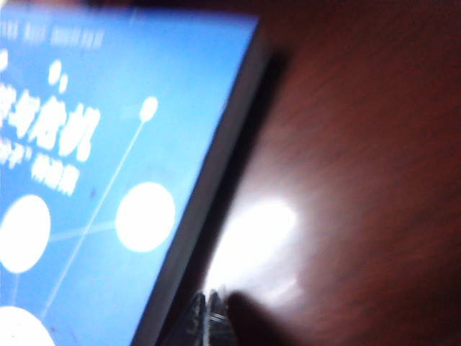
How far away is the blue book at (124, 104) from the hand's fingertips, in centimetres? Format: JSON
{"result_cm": 7.7}
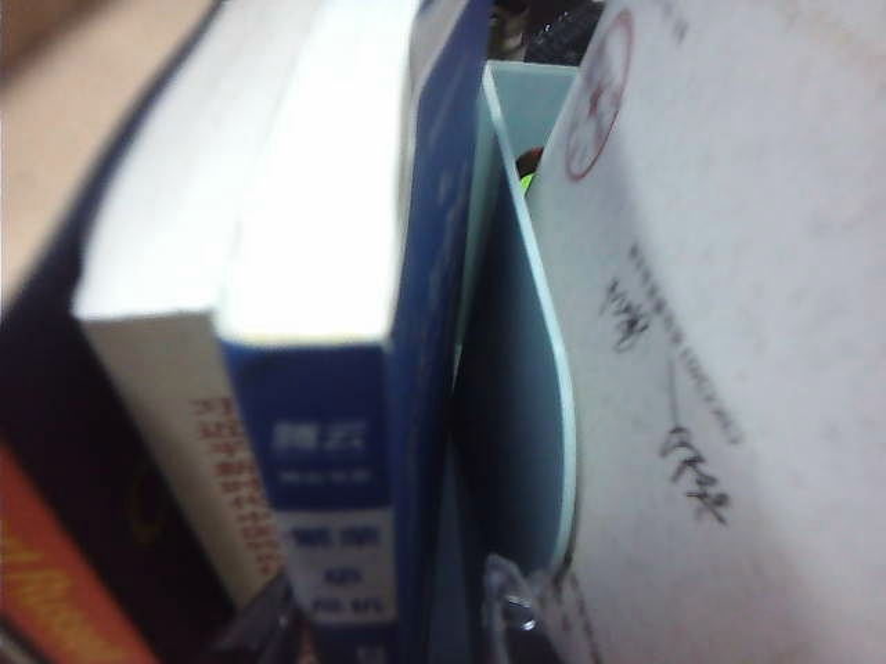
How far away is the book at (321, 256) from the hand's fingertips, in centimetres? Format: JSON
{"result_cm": 5.3}
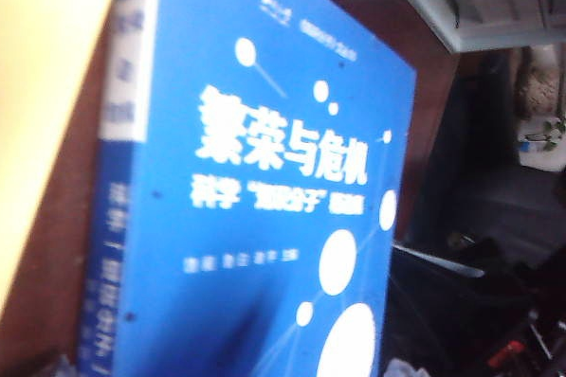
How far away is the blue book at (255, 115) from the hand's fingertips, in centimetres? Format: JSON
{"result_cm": 7.3}
